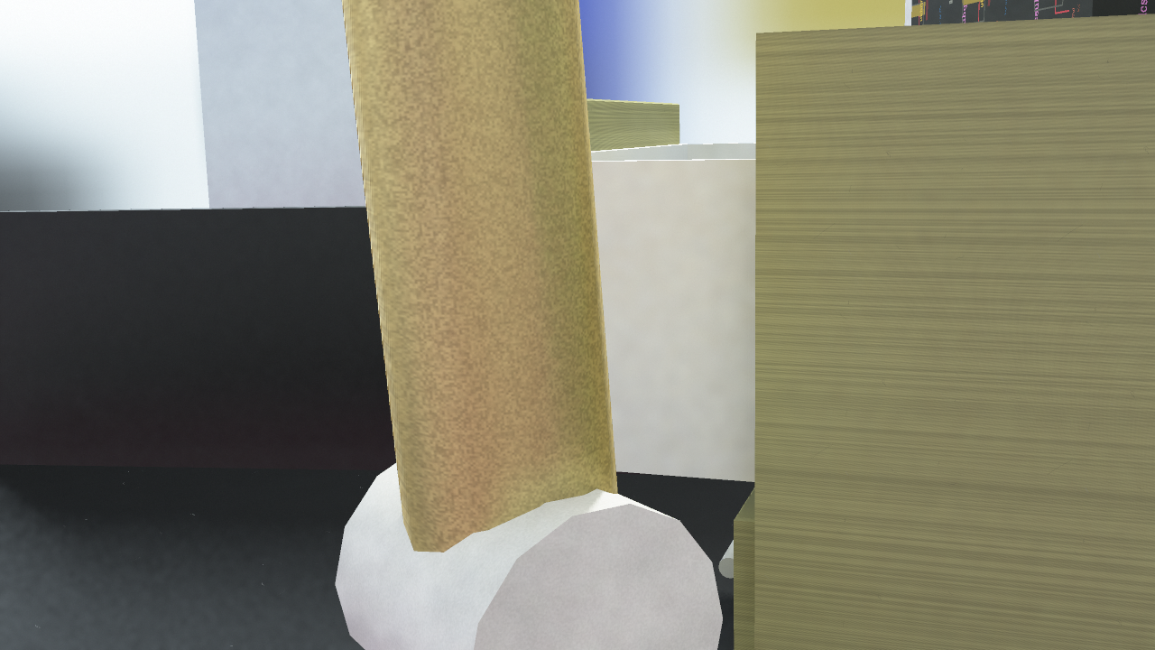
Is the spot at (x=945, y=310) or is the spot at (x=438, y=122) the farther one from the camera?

spot at (x=945, y=310)

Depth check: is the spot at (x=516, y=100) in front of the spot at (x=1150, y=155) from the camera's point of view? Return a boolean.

true

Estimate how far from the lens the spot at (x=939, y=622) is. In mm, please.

411

